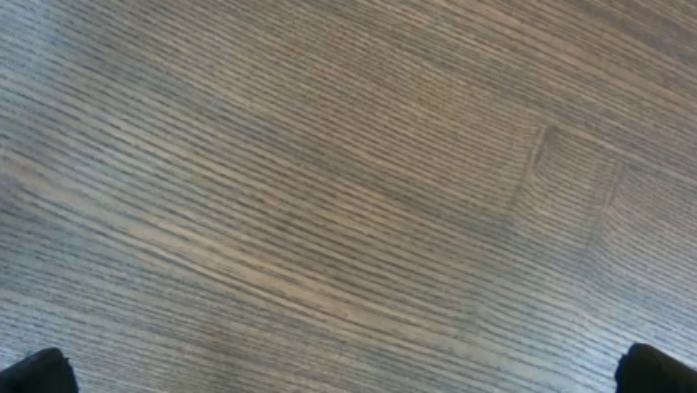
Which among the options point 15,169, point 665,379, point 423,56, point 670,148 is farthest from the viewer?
point 670,148

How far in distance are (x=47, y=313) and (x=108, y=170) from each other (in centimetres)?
4.8

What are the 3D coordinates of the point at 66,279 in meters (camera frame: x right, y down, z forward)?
(-0.089, 0.026, 0.164)

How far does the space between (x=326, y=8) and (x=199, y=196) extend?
0.079m

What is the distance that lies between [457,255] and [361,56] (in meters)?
0.080

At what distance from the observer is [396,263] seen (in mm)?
187

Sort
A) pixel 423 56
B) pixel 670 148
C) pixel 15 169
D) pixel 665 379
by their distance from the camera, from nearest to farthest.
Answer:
1. pixel 665 379
2. pixel 15 169
3. pixel 423 56
4. pixel 670 148

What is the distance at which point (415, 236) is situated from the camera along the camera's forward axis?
18.8cm

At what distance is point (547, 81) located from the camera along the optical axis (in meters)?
0.201

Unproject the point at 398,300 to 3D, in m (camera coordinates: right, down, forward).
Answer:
(0.018, 0.037, 0.186)

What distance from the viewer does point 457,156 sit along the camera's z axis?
19.2 centimetres

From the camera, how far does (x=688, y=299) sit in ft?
0.696

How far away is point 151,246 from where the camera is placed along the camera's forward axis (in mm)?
169

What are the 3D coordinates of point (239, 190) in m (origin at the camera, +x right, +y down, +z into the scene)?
(-0.037, -0.002, 0.175)

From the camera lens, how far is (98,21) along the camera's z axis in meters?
0.167

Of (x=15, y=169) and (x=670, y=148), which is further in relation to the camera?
(x=670, y=148)

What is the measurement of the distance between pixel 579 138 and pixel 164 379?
0.573 ft

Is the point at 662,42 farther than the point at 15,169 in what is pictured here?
Yes

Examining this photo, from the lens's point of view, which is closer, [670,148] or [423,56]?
[423,56]

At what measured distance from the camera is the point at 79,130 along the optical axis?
0.165m

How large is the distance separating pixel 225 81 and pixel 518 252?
0.405 ft

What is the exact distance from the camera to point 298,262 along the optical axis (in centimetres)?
17.9

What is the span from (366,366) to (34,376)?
0.394 ft
